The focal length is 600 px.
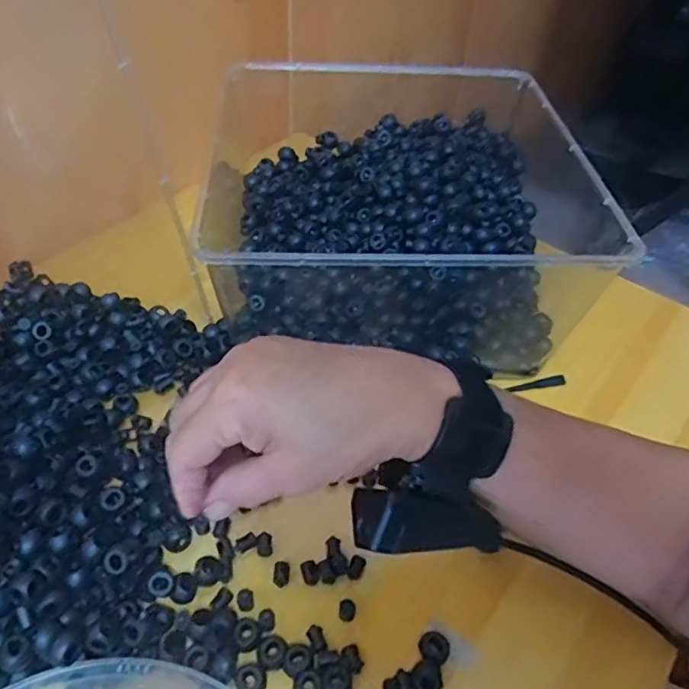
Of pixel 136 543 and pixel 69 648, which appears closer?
pixel 69 648

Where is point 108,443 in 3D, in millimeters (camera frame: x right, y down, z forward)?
(-165, 70, 423)

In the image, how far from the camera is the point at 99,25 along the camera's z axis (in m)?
0.558

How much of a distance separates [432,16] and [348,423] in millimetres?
981

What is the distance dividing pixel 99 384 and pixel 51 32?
336 millimetres

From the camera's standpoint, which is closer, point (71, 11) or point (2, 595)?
point (2, 595)

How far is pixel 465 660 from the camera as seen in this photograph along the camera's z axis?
35.2cm

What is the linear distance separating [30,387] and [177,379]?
104 mm

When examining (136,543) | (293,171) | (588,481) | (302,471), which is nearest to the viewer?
(302,471)

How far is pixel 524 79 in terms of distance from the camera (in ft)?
1.903

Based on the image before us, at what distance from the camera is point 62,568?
13.61 inches

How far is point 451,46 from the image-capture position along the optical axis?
3.501ft

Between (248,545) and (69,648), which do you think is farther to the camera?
(248,545)

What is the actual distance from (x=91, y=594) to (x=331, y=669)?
14.5 centimetres

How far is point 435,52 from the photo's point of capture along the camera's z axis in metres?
1.085

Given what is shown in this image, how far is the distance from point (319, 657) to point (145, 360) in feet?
0.822

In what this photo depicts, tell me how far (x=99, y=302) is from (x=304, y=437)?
293mm

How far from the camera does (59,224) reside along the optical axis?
2.057ft

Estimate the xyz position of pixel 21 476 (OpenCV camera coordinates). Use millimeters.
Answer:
(-197, 81, 370)

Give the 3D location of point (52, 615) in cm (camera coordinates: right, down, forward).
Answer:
(-16.4, 15.2, 33.9)

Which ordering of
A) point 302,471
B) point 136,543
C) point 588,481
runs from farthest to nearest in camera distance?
point 136,543
point 588,481
point 302,471

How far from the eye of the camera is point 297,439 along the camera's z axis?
26.3 cm

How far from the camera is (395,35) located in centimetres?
107.4
